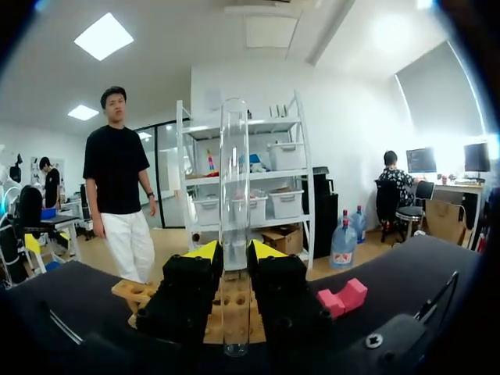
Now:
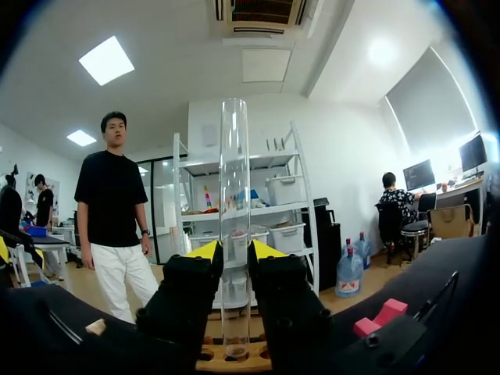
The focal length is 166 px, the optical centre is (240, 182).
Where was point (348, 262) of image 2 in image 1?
[342, 234]
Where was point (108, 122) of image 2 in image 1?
[107, 98]
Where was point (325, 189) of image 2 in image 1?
[326, 155]
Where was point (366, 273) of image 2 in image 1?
[359, 247]
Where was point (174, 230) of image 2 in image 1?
[179, 193]
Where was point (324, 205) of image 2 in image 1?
[324, 173]
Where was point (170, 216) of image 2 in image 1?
[175, 179]
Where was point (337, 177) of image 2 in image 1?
[339, 147]
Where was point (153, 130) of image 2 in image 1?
[155, 96]
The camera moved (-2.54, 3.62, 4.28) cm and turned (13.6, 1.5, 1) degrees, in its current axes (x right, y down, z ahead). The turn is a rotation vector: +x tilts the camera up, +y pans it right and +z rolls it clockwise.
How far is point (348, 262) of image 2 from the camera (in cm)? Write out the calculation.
In image 1: (342, 234)
Lens distortion: too large to triangulate
Depth ≈ 110.9 cm
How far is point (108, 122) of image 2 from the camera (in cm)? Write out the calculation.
In image 1: (107, 98)
Lens distortion: too large to triangulate
Depth ≈ 78.2 cm
